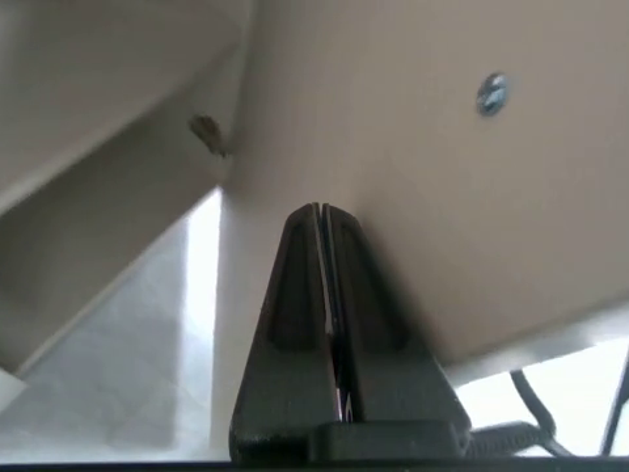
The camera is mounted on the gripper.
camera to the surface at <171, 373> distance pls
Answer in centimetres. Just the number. 67.3
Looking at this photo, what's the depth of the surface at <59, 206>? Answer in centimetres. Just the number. 57.0
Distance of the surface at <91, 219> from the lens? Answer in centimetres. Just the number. 58.2
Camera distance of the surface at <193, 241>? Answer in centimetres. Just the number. 78.5
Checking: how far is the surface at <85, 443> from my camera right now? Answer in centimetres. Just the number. 59.1
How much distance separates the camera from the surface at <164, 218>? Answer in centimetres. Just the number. 63.0
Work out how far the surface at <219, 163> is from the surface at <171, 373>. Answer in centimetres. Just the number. 34.7
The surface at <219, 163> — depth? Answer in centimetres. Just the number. 64.9
